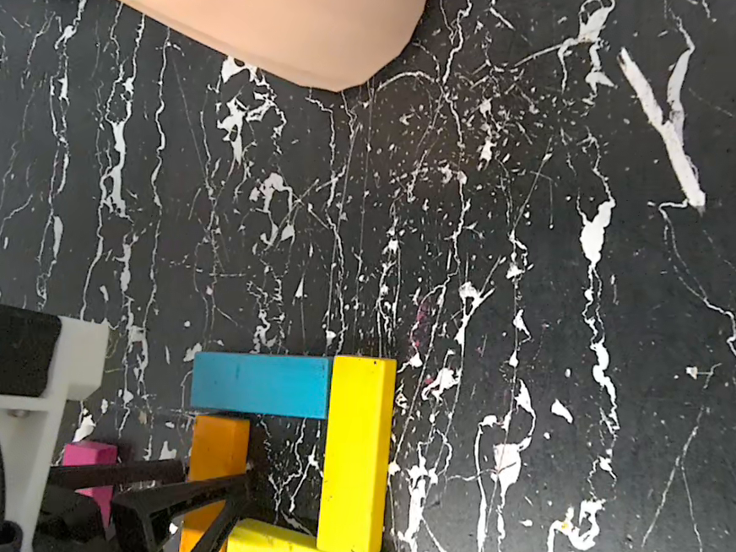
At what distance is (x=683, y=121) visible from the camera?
0.236 meters

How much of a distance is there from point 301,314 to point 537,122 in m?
0.162

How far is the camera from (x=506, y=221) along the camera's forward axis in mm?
275

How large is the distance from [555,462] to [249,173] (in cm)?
23.7

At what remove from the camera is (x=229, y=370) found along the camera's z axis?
334 mm

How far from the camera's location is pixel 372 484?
281mm

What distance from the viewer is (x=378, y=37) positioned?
290 mm

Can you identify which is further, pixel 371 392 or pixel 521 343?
pixel 371 392

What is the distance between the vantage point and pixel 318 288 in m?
0.328

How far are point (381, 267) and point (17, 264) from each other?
0.299 meters

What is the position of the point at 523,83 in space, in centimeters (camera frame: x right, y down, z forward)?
(8.0, -9.1, 27.9)

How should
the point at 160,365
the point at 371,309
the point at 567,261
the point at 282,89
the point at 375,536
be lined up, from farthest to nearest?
the point at 160,365 > the point at 282,89 > the point at 371,309 > the point at 375,536 > the point at 567,261

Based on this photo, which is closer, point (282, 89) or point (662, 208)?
point (662, 208)

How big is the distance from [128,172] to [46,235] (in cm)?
8.4

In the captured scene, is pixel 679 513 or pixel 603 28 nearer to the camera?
pixel 679 513

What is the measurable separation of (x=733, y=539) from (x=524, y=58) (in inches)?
8.99

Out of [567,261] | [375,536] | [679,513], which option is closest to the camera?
[679,513]

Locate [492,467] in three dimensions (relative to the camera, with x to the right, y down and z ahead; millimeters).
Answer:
(61, 86, 264)

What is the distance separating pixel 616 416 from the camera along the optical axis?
0.237 metres

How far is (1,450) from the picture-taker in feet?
0.732

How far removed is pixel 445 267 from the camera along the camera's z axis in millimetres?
290

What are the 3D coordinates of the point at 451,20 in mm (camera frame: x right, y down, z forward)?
(47, -128, 305)

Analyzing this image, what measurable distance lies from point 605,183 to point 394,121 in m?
0.121
